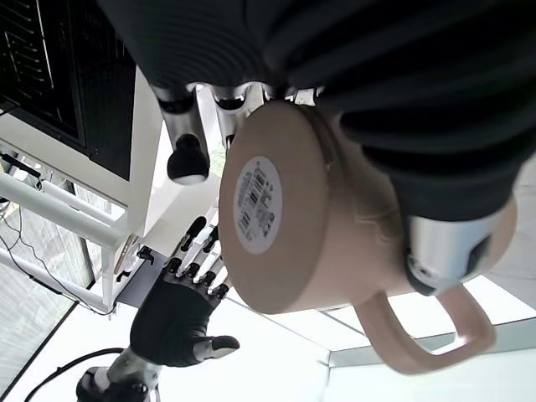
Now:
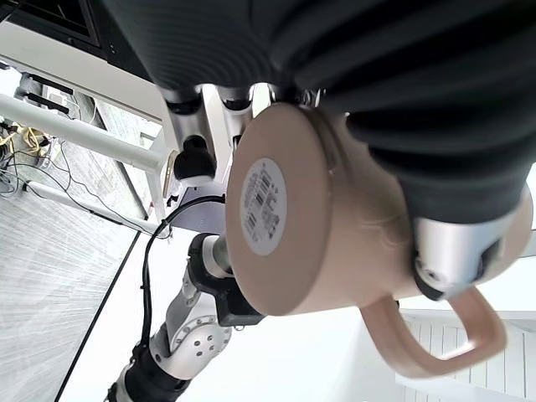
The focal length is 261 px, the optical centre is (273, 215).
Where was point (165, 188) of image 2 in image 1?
[118, 265]
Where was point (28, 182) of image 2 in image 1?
out of view
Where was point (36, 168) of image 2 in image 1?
out of view
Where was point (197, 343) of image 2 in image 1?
out of view
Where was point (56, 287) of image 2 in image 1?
out of view
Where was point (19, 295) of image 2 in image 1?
out of view
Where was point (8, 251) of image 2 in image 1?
out of view
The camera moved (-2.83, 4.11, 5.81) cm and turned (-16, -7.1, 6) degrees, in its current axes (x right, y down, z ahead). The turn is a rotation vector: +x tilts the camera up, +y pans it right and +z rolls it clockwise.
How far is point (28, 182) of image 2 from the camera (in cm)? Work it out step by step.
Same point in image 1: out of view, so can't triangulate
Depth ≈ 119.3 cm
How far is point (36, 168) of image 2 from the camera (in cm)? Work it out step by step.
Same point in image 1: out of view, so can't triangulate
Depth ≈ 120.2 cm
